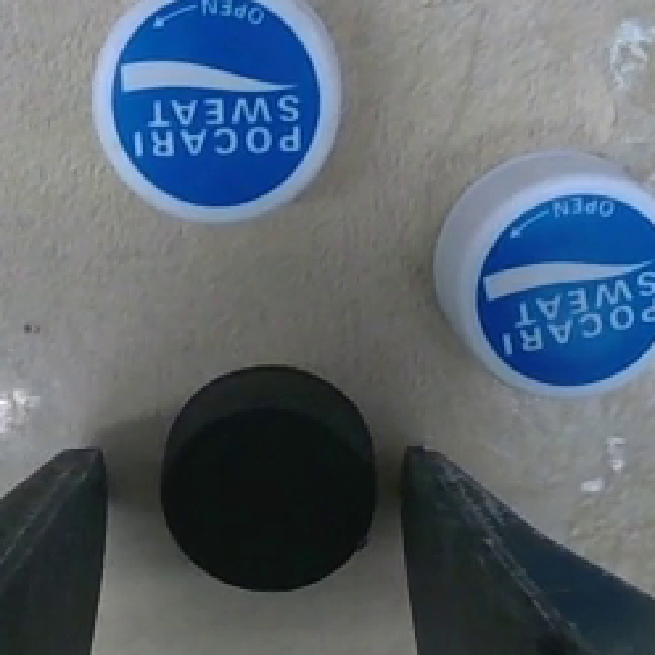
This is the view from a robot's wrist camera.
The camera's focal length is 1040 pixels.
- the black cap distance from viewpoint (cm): 14.0
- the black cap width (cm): 2.9
